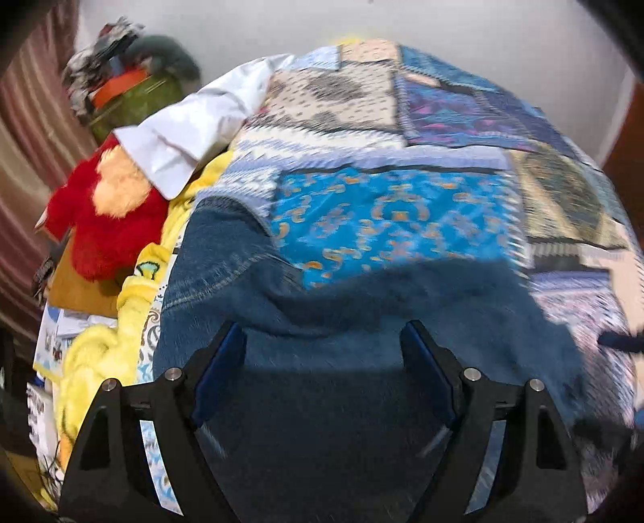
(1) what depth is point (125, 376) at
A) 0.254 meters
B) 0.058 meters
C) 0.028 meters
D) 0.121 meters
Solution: D) 0.121 meters
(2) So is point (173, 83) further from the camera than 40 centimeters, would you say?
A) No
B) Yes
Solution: B) Yes
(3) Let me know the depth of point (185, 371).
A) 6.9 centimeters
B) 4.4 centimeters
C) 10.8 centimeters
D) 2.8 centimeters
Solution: A) 6.9 centimeters
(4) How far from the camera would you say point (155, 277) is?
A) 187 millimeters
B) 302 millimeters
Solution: A) 187 millimeters
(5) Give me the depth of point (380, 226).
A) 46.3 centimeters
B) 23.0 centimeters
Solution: B) 23.0 centimeters
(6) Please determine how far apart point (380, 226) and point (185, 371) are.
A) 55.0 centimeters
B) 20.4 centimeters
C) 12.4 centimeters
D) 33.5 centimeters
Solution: B) 20.4 centimeters
